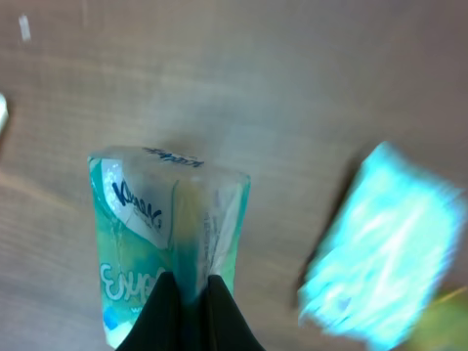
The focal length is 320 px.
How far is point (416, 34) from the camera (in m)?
0.230
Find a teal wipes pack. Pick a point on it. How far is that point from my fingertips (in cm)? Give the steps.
Where the fingertips would meet: pixel (200, 291), depth ≈ 9.5 cm
Teal wipes pack: pixel (378, 267), depth ≈ 20.7 cm
Forward = object depth - fingertip depth = 20.7 - 9.5 = 11.2 cm
Right of the fingertips ≈ 11.7 cm
Down from the fingertips ≈ 2.6 cm
Total distance = √(forward² + right² + down²) = √(11.2² + 11.7² + 2.6²) = 16.4 cm
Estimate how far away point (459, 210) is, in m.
0.236
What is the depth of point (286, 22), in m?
0.225
